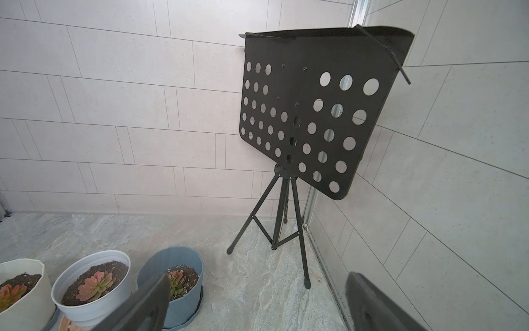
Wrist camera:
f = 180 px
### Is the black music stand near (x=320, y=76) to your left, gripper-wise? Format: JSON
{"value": false}

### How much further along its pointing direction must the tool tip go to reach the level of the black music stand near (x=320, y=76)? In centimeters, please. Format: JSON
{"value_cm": 33.8}

